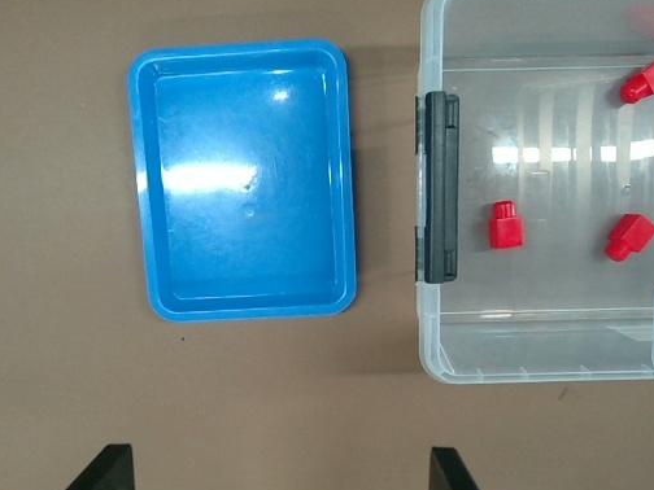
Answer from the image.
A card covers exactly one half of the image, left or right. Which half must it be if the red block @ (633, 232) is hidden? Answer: Right
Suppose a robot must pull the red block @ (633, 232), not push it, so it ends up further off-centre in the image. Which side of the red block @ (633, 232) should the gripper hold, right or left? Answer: Right
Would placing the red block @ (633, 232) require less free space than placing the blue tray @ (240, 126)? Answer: Yes
